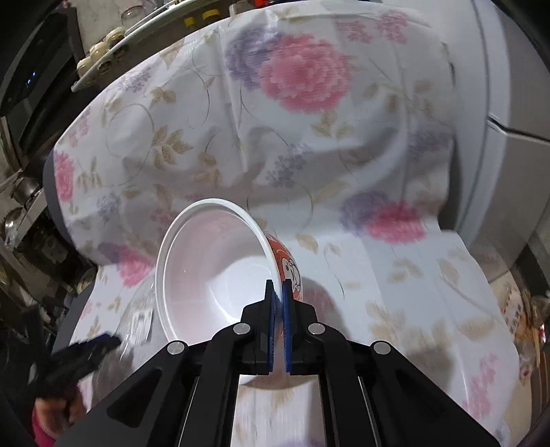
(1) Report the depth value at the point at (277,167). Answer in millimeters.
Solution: It's about 262mm away.
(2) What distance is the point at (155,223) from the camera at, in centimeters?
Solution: Estimated at 30.9cm.
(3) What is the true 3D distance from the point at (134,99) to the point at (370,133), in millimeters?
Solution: Roughly 322mm in a straight line.
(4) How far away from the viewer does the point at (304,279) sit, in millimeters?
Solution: Its depth is about 271mm.
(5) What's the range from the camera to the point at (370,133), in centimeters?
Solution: The camera is 22.2cm from the point at (370,133).
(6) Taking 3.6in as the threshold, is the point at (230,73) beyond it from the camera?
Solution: yep
